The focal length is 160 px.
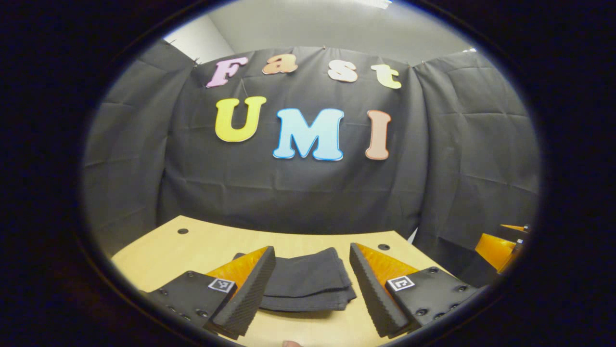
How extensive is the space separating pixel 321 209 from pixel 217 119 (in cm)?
92.3

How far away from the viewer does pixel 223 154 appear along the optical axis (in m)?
0.83

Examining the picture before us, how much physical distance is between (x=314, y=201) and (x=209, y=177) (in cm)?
68.1

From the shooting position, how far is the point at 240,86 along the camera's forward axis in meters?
0.80

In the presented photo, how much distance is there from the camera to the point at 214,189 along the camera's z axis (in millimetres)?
839

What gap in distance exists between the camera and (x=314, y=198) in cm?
87.7

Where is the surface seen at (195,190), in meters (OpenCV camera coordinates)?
(-0.755, 0.103, 0.828)

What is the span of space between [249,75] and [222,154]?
660 mm

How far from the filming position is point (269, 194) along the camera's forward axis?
2.831 ft

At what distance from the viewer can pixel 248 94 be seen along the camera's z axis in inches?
31.87

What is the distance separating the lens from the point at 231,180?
2.773ft

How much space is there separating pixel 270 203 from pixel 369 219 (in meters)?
0.63

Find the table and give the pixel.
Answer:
[193, 245]

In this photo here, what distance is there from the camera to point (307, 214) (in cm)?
88.1

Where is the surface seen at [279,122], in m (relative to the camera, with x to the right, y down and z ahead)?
(-0.166, -0.359, 0.835)
